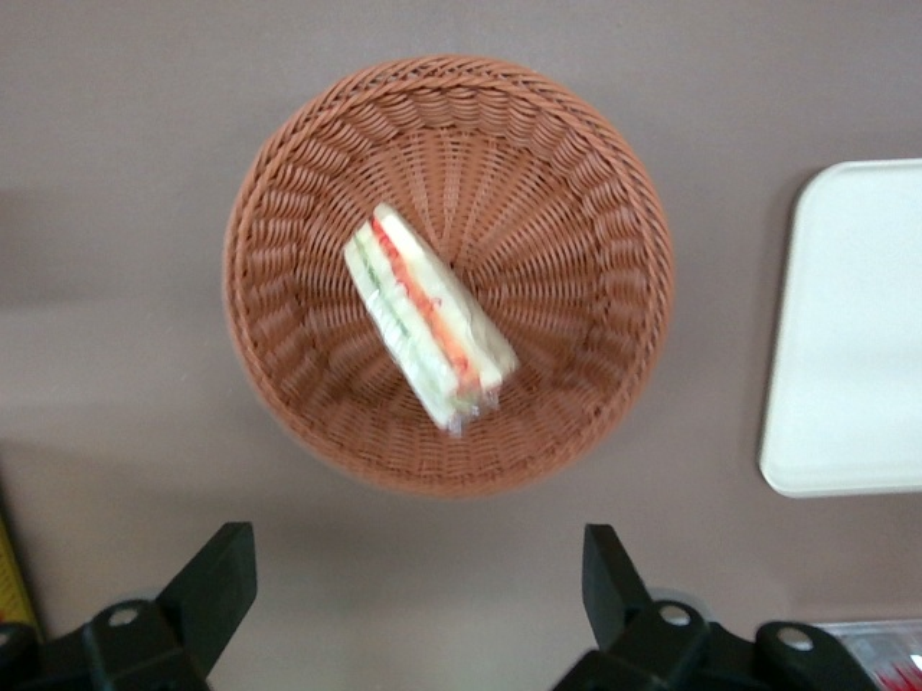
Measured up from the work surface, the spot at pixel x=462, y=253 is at 0.7 in.
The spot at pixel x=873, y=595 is 0.0 in above the work surface.
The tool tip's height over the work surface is 10.8 in.
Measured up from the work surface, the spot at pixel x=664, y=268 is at 2.4 in.
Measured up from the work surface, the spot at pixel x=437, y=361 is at 4.6 in.
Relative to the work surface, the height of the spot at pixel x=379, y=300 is 2.9 in.
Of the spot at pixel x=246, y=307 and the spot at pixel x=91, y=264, the spot at pixel x=91, y=264 is lower.
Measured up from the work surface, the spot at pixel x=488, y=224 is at 0.7 in.
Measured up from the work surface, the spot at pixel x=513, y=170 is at 0.6 in.
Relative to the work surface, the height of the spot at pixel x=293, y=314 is 0.7 in.
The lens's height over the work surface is 16.3 in.
